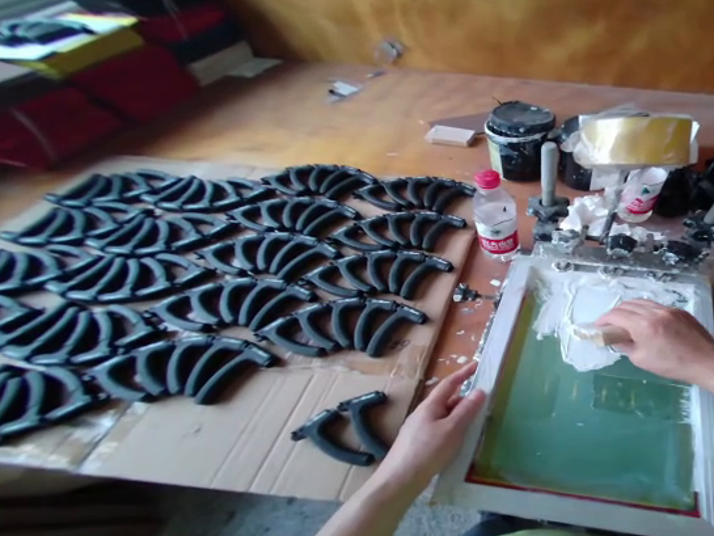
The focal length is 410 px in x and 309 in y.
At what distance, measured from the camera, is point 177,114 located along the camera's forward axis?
4.466 ft

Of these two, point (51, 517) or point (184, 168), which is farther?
point (51, 517)

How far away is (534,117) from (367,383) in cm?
63.7

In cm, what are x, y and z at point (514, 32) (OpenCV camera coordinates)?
(36.4, -78.6, 96.0)

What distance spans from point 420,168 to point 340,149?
8.49 inches

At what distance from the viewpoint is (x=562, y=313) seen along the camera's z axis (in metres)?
0.443

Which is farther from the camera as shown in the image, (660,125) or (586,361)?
(586,361)

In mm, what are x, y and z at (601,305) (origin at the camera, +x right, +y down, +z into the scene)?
(279, 63, 433)

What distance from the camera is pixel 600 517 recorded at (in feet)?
0.963

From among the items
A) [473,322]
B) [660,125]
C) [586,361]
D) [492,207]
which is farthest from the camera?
[473,322]

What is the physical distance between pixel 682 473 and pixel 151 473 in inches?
23.07

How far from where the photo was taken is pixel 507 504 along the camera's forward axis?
0.335m

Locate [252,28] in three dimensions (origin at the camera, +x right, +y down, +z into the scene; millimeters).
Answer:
(-254, -886, 1383)

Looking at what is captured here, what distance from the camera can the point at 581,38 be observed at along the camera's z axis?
2.905 ft

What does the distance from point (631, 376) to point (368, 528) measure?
0.926ft

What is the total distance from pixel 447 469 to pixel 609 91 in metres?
1.148

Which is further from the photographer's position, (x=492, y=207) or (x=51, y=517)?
(x=51, y=517)

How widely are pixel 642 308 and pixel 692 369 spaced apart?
8.0cm

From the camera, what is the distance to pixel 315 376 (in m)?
0.626

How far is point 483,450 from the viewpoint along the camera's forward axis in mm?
382

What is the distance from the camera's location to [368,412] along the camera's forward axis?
0.554 m

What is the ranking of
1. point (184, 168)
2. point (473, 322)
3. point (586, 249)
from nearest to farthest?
point (586, 249)
point (473, 322)
point (184, 168)

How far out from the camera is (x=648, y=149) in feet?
0.936
